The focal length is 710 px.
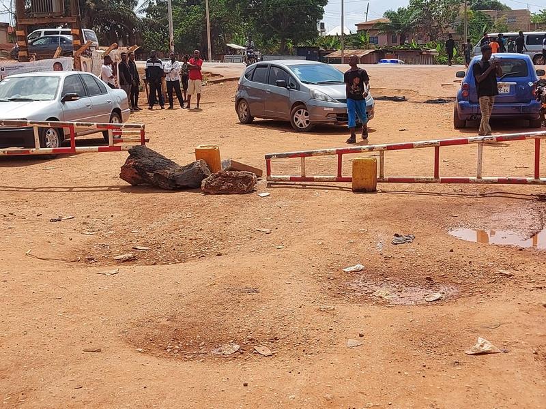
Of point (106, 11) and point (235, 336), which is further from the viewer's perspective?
point (106, 11)

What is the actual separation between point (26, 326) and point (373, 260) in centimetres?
296

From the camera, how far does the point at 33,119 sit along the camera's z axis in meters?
12.3

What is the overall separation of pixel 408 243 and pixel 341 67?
27.7 meters

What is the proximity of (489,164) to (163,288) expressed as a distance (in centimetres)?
669

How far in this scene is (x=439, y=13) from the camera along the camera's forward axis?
7731cm

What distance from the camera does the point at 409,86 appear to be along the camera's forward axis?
81.0 feet

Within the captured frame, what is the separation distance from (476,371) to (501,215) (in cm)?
379

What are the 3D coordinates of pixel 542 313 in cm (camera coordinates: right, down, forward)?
(189, 76, 497)

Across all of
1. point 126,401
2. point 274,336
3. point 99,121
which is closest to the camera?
point 126,401

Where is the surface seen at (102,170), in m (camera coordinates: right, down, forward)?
(-2.74, -0.54, 11.38)

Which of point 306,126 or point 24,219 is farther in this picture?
point 306,126

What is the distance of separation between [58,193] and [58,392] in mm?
6113

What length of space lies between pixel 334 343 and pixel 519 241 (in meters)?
2.88

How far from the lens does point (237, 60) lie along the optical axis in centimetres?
5838

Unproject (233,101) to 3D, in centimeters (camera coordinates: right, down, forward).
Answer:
(-139, -359, 2470)

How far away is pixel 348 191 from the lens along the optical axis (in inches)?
350

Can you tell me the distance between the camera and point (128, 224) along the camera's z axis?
8.07 m

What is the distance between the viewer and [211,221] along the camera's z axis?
796cm

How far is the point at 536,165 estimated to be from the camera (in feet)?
28.5

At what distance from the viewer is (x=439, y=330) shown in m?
4.76

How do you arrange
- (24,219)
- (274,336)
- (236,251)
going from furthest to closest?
(24,219) > (236,251) > (274,336)
